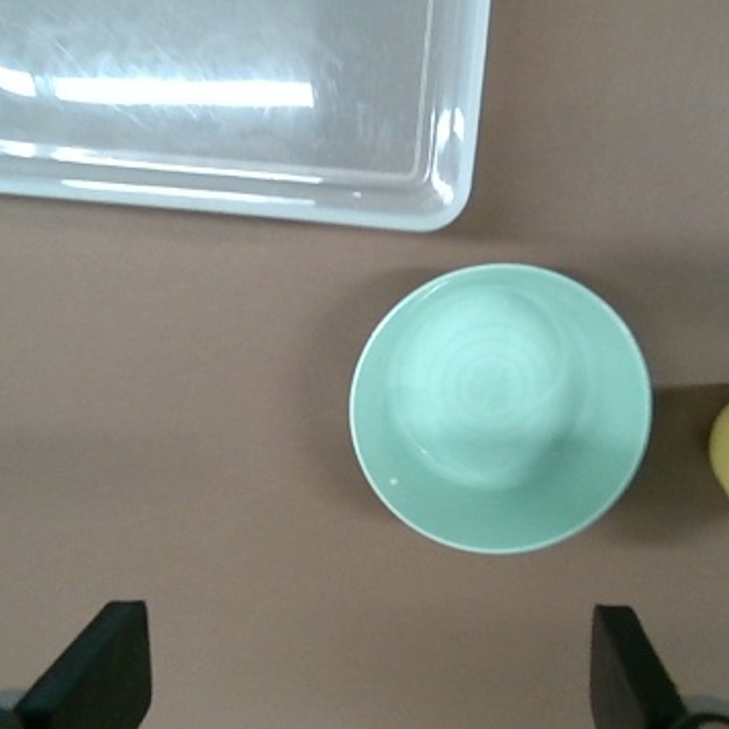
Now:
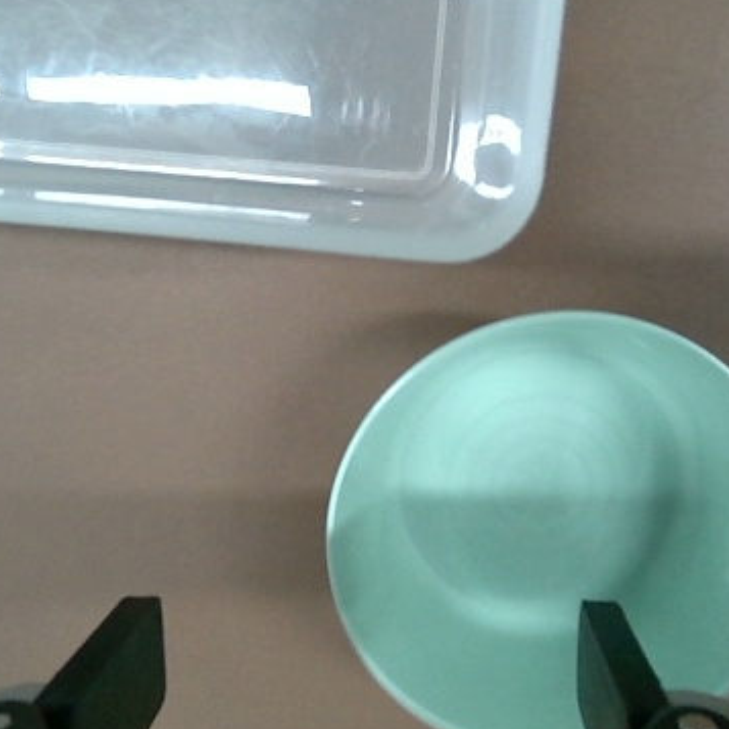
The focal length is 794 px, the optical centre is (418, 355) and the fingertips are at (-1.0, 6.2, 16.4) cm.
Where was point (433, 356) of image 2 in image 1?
[415, 292]
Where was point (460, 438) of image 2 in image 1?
[436, 353]
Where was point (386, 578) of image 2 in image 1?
[390, 446]
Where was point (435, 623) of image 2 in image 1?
[421, 477]
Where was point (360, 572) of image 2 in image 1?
[372, 441]
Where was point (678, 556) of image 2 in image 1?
[582, 432]
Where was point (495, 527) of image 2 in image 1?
[460, 415]
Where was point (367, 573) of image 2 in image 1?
[377, 442]
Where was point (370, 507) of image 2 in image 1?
[377, 400]
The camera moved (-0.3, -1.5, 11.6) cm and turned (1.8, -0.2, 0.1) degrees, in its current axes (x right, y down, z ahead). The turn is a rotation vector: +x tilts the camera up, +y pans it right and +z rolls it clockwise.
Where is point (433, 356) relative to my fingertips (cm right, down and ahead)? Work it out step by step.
Match in image 1: (415, 292)
Lens distortion: small
Corrected for the turn = (415, 292) rotated by (-1.8, 0.2, -0.1) degrees = (418, 317)
Shift in y = 317 - 356 = -39 px
Pixels from centre = 317 - 355 = -38 px
Depth = (focal length · move down - pixels from centre · move ahead) / shift = (794 · (-1.5) - (-38) · 11.6) / (-39) = (-1191 - (-440.8)) / (-39) = -750.2 / (-39) = 19.2 cm
Right of the camera = (x - centre x) · depth / focal length = (433 - 418) · 19.2 / 794 = 0.4 cm
Down from the camera = (y - centre y) · depth / focal length = (356 - 355) · 19.2 / 794 = 0.0 cm
Offset = (right, down, depth) - fingertips = (0.4, 0.0, 19.2) - (-1.0, 6.2, 16.4) = (1.4, -6.2, 2.8) cm
Is that point where the fingertips would close? no
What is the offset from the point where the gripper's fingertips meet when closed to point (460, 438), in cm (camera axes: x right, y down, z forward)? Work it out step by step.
Match in image 1: (436, 353)
Lens distortion: small
Corrected for the turn = (436, 353) rotated by (-1.8, 0.2, -0.1) degrees = (439, 378)
Shift in y = 378 - 438 = -60 px
Pixels from centre = 378 - 355 = 23 px
Depth = (focal length · move down - pixels from centre · move ahead) / shift = (794 · (-1.5) - 23 · 11.6) / (-60) = (-1191 - 266.8) / (-60) = -1457.8 / (-60) = 24.3 cm
Right of the camera = (x - centre x) · depth / focal length = (460 - 418) · 24.3 / 794 = 1.3 cm
Down from the camera = (y - centre y) · depth / focal length = (438 - 355) · 24.3 / 794 = 2.5 cm
Offset = (right, down, depth) - fingertips = (1.3, 2.5, 24.3) - (-1.0, 6.2, 16.4) = (2.3, -3.7, 7.9) cm
Is that point where the fingertips would close? no
